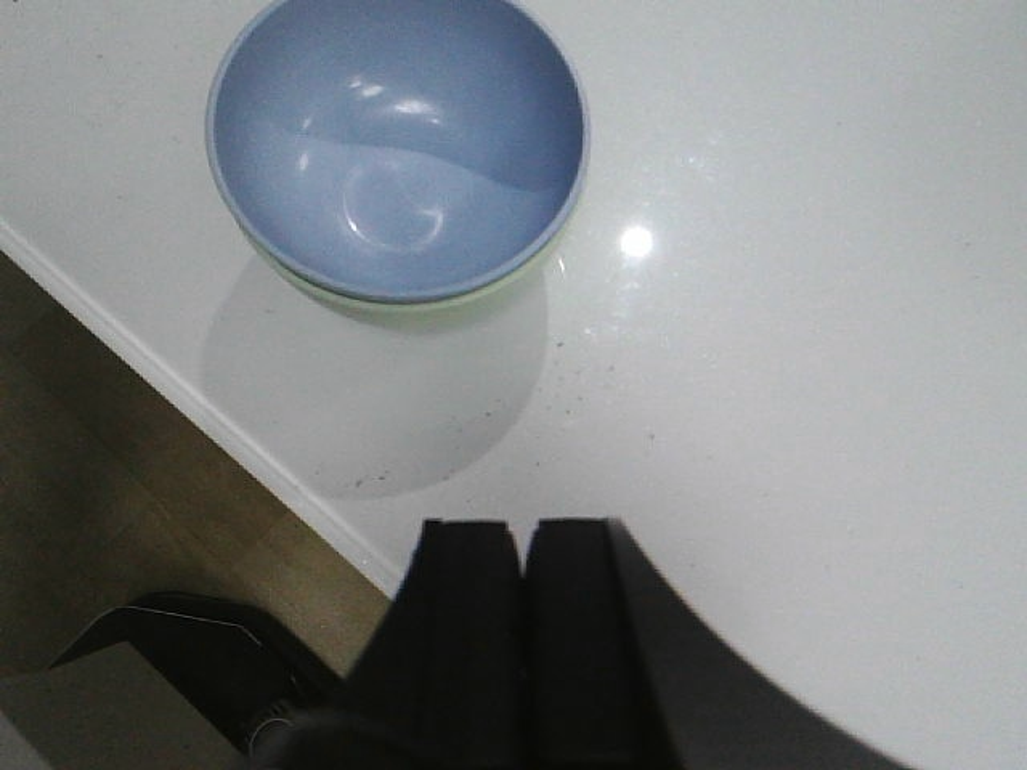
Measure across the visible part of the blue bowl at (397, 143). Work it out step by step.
Actual span ≈ 13.2 cm
Opposite edges: (207, 152), (586, 152)
Span in the image = 586 − 207 = 379 px
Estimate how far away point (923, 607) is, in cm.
29.3
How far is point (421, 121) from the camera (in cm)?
34.3
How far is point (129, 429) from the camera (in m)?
1.046
